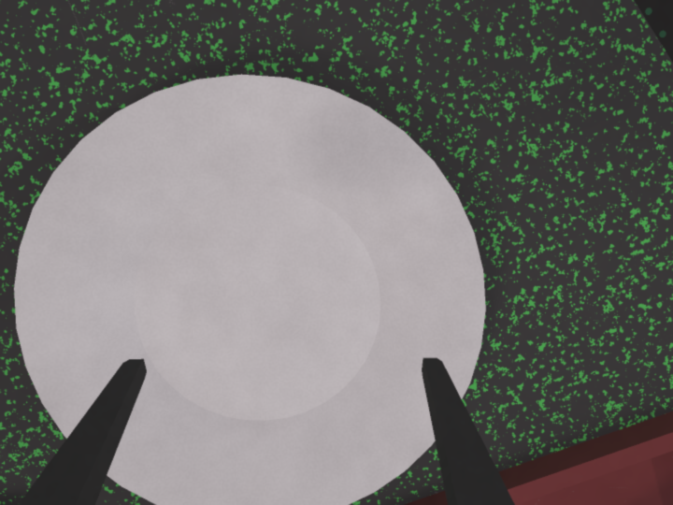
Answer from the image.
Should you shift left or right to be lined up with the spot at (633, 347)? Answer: right
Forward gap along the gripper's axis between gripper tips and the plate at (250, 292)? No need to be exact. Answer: about 61 millimeters
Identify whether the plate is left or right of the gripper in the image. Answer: left
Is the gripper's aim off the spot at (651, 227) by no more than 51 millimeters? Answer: no
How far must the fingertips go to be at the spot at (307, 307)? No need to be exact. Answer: about 67 millimeters
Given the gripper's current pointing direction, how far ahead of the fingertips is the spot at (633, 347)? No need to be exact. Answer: about 62 millimeters
